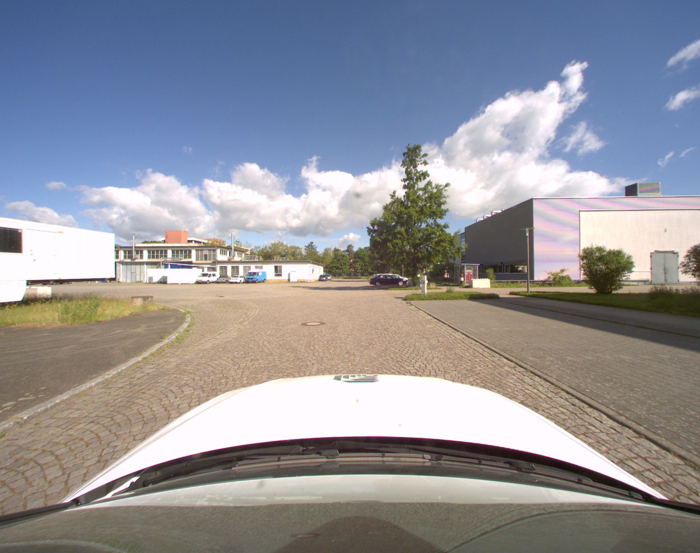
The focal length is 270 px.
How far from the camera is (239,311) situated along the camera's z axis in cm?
1203

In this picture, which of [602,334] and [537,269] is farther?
[537,269]

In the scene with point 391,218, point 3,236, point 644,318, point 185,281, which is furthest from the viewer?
point 185,281

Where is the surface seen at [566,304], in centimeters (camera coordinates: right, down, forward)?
(945, 121, 1181)

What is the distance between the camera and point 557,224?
26.4 m

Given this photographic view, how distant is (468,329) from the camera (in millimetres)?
7189

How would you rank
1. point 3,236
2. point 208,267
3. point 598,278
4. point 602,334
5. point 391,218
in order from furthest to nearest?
point 208,267, point 391,218, point 598,278, point 3,236, point 602,334

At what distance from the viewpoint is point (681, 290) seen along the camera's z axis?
9.70 meters

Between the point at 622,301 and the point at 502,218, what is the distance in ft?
76.3

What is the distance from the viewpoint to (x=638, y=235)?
86.2ft

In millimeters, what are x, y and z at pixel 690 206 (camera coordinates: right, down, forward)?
(33213, -6782, 26080)

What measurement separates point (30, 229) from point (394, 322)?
1551 centimetres

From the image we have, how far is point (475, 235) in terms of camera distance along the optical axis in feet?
131

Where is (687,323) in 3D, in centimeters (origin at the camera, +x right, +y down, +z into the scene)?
(883, 122, 705)

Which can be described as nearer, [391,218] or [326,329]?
[326,329]

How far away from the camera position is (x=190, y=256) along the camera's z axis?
55029mm

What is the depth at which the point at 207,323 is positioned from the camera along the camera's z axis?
29.6ft

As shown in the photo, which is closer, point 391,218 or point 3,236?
point 3,236

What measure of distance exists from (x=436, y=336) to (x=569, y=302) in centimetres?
1013

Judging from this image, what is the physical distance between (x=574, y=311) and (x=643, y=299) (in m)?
5.74

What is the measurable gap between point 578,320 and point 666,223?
101ft

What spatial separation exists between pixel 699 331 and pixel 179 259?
2563 inches

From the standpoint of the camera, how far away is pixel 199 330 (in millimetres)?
7981
